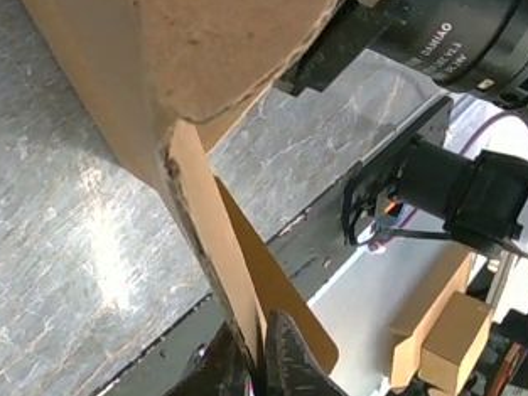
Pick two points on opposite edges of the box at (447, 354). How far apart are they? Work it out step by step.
Physical size ≈ 14.5 cm
Endpoints: (432, 386), (475, 300)
Apparent size = sqrt((475 - 432)^2 + (386 - 300)^2) = 96 px
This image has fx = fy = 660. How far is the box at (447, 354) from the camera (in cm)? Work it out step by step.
Distance from the camera = focal length * physical size / apparent size = 660 * 14.5 / 96 = 99.7 cm
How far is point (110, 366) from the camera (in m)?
0.393
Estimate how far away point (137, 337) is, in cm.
40.5
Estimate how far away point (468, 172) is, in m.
0.598
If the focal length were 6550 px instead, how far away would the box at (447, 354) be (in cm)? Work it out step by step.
Distance from the camera = focal length * physical size / apparent size = 6550 * 14.5 / 96 = 989.3 cm
